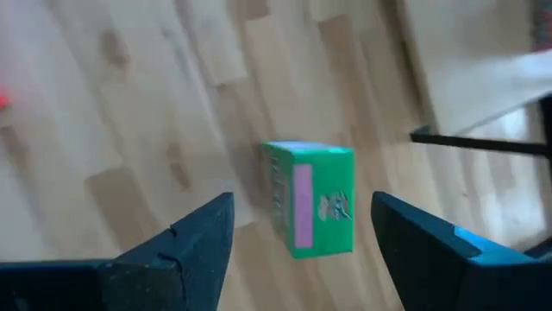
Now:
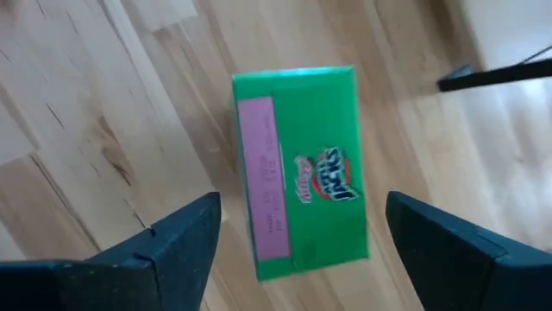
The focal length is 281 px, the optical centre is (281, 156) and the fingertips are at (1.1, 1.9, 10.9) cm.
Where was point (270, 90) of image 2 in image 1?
[311, 160]
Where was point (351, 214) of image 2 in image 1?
[345, 227]
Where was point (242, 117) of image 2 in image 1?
[296, 173]
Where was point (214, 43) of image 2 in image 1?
[256, 97]
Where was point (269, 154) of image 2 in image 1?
[307, 193]
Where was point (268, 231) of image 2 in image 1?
[303, 233]
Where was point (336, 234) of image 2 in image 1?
[337, 237]
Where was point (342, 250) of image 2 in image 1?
[339, 246]
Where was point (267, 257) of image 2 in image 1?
[301, 246]
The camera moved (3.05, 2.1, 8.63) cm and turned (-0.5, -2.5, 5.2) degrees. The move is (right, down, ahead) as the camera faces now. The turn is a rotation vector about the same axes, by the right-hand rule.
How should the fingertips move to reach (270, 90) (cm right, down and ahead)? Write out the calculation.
Same point in image 1: (311, 160)
Lens distortion: small
With the camera's turn undone = (311, 160) rotated by (0.5, 2.5, -5.2) degrees = (324, 154)
Disparity in y = 154 - 90 = 64 px
Pixels from centre = 154 - 156 = -2 px
Depth = (focal length * move down - pixels from centre * move ahead) / disparity = (281 * 2.1 - (-2) * 8.63) / 64 = (590.1 - (-17.26)) / 64 = 607.36 / 64 = 9.5 cm
Right of the camera = (x - centre x) * depth / focal length = (270 - 281) * 9.5 / 281 = -0.4 cm
Down from the camera = (y - centre y) * depth / focal length = (90 - 156) * 9.5 / 281 = -2.2 cm
From the fingertips = (right, down, depth) - fingertips = (-0.4, -2.2, 9.5) - (1.1, 1.9, 10.9) = (-1.5, -4.1, -1.4) cm
Is that point where the fingertips would close? no
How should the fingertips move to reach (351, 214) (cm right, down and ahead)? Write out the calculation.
Same point in image 1: (345, 227)
Lens distortion: small, but the parallax is too slight for a reliable depth
Depth ~ 9.8 cm
Right of the camera = (x - centre x) * depth / focal length = (351 - 281) * 9.8 / 281 = 2.4 cm
Down from the camera = (y - centre y) * depth / focal length = (214 - 156) * 9.8 / 281 = 2.0 cm
From the fingertips = (right, down, depth) - fingertips = (2.4, 2.0, 9.8) - (1.1, 1.9, 10.9) = (1.3, 0.1, -1.1) cm
Is that point where the fingertips would close? yes
